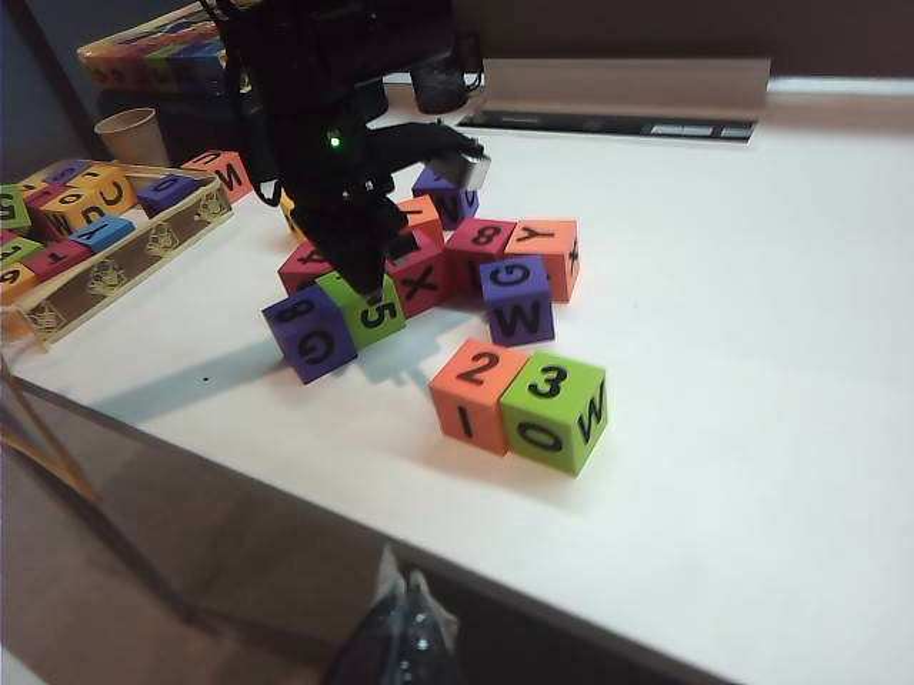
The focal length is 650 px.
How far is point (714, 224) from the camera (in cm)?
59.5
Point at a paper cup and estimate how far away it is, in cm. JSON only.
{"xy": [132, 134], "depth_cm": 82.1}
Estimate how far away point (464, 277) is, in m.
0.564
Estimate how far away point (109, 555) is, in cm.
141.4
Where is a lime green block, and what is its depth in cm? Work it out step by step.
Location: (553, 406)
Edge pixels: (536, 459), (573, 361)
Size in the image = √((573 − 536)² + (459 − 361)²) = 105 px
Actual size ≈ 6.7 cm
Depth = focal length × actual size / size in the image = 650 × 6.7 / 105 = 41.5 cm
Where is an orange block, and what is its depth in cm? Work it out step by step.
Location: (467, 388)
Edge pixels: (463, 439), (486, 342)
Size in the image = √((486 − 463)² + (439 − 342)²) = 100 px
Actual size ≈ 6.8 cm
Depth = focal length × actual size / size in the image = 650 × 6.8 / 100 = 44.2 cm
